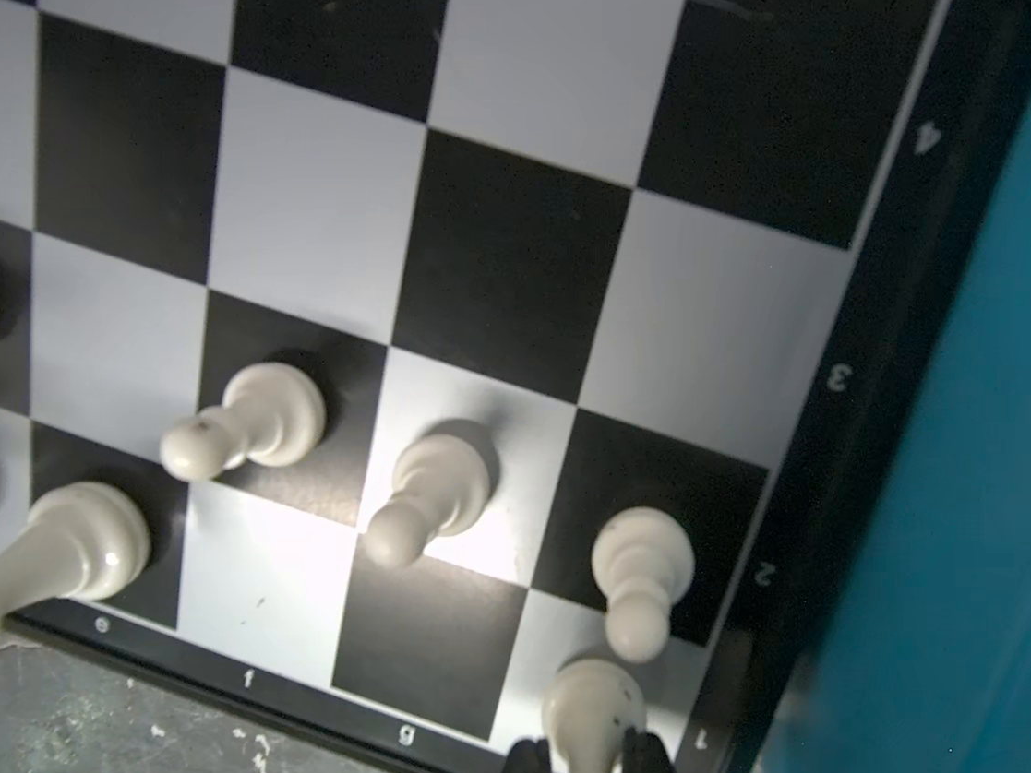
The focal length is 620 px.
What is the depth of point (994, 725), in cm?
6.1
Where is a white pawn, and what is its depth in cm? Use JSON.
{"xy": [266, 422], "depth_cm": 9.5}
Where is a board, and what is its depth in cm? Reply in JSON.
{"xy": [537, 149], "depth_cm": 9.0}
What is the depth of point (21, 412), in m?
0.112
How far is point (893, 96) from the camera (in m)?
0.082
